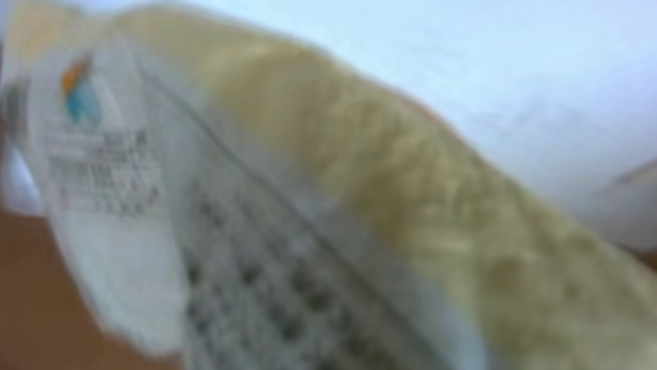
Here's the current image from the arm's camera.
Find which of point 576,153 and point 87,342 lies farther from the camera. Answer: point 576,153
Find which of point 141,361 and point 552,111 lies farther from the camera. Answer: point 552,111
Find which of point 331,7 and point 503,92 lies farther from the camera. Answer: point 503,92
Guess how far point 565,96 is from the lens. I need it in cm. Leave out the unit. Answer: 41
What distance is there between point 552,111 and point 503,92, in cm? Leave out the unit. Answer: 6
